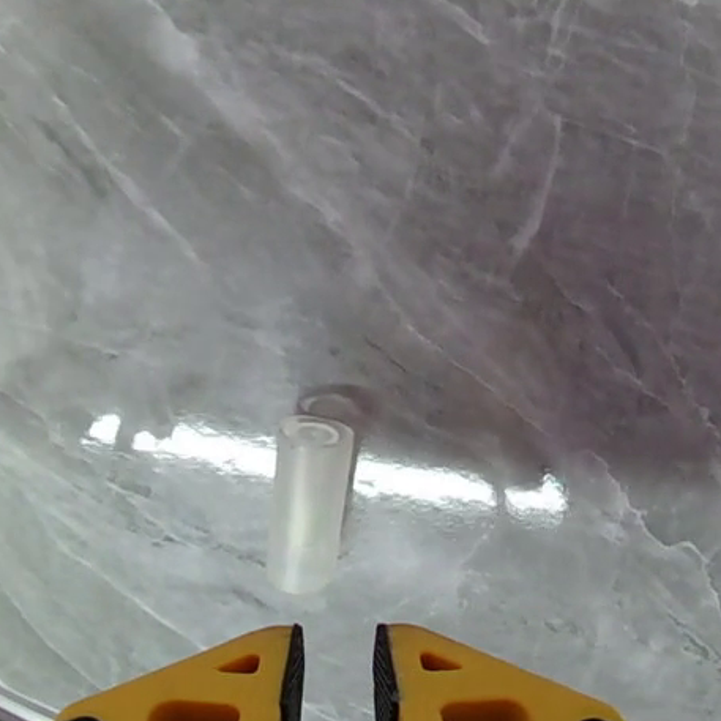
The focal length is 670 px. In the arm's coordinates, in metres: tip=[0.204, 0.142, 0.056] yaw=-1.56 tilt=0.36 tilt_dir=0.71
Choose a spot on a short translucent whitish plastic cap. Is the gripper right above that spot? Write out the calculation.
Short translucent whitish plastic cap: pixel (314, 447)
Going straight down, the gripper lands at: (403, 502)
Error right in the picture ≈ -0.018 m
Error up in the picture ≈ 0.013 m
Picture right, in the arm's axes = (cos(yaw), sin(yaw)) = (cos(-1.56), sin(-1.56)) = (0.011, -1.000)
Picture up, in the arm's axes = (-sin(yaw), cos(yaw)) = (1.000, 0.011)
Move = error right × picture right + error up × picture up = -0.018 × (0.011, -1.000) + 0.013 × (1.000, 0.011) = (0.013, 0.018) m
Goal = tip + move = (0.204, 0.142) + (0.013, 0.018) = (0.217, 0.160) m
Distance to move = √(0.013² + 0.018²) = 0.022 m
Lined up (within 0.02 m)? 0.022 ≥ 0.02, so no
